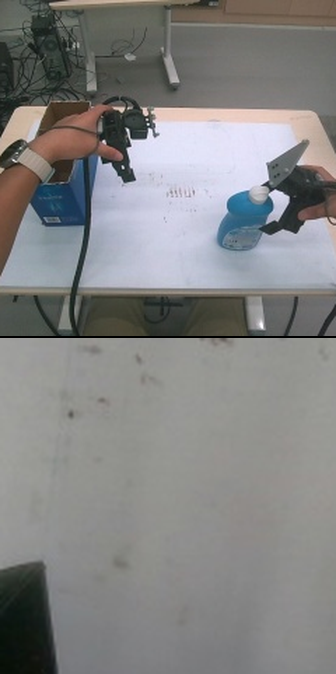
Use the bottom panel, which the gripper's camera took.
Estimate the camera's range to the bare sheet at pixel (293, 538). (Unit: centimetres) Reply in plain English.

From the lens, the bare sheet at pixel (293, 538) is about 25.2 cm away.

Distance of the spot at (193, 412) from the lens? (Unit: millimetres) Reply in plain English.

Relative to the camera, the spot at (193, 412) sits at a depth of 256 mm.

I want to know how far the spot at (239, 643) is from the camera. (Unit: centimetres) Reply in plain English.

The spot at (239, 643) lies at roughly 26.0 cm from the camera.

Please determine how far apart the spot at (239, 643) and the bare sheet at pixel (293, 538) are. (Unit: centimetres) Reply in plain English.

The Euclidean distance from the spot at (239, 643) to the bare sheet at pixel (293, 538) measures 5.9 cm.

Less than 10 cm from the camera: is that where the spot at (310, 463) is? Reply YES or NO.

NO

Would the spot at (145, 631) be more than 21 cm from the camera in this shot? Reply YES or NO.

YES

